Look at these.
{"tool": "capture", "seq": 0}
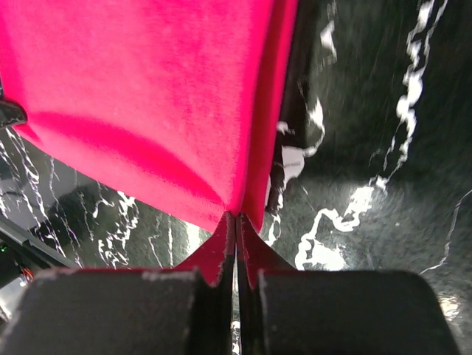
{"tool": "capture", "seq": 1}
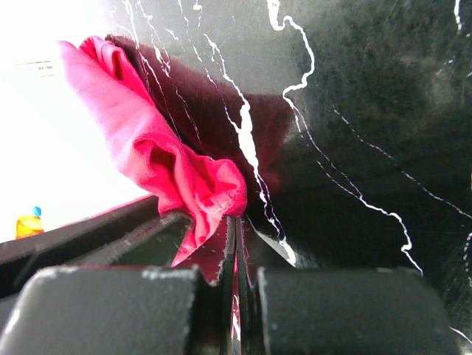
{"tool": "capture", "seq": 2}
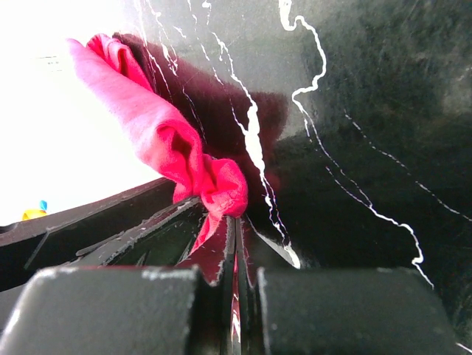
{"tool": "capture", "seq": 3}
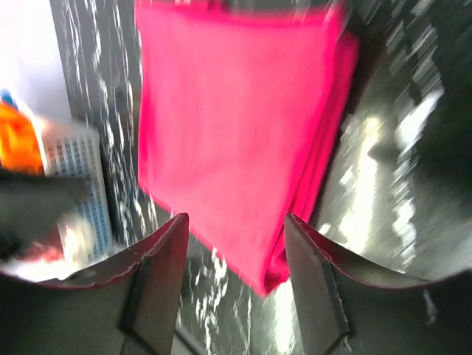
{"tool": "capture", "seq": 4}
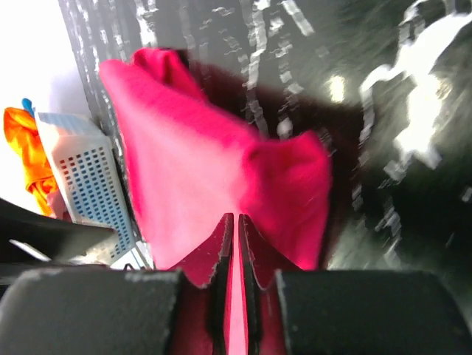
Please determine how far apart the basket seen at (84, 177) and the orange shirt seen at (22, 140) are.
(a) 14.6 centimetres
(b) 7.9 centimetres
a
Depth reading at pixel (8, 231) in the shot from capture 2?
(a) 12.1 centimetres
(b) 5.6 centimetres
a
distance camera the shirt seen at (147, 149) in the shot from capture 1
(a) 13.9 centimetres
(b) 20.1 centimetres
a
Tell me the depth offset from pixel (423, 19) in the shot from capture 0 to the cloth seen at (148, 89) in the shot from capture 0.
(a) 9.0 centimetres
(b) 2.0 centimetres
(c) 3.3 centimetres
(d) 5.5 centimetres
d
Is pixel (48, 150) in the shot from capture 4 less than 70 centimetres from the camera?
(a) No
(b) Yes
b
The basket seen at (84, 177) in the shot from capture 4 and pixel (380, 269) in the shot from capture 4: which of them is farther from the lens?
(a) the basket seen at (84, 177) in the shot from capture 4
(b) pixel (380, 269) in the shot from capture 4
a
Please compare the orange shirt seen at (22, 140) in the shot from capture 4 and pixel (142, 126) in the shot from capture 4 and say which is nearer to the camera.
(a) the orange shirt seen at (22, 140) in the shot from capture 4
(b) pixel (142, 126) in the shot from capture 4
b
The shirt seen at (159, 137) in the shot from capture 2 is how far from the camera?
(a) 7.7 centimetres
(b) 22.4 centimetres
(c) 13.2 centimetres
c
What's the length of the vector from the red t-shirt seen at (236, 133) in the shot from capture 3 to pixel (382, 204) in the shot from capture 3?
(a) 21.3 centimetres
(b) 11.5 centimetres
b
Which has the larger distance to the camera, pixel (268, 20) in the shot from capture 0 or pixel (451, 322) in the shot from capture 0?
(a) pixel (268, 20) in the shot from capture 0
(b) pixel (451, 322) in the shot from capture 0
b
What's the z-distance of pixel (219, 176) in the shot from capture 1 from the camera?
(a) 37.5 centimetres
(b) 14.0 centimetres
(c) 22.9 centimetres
b
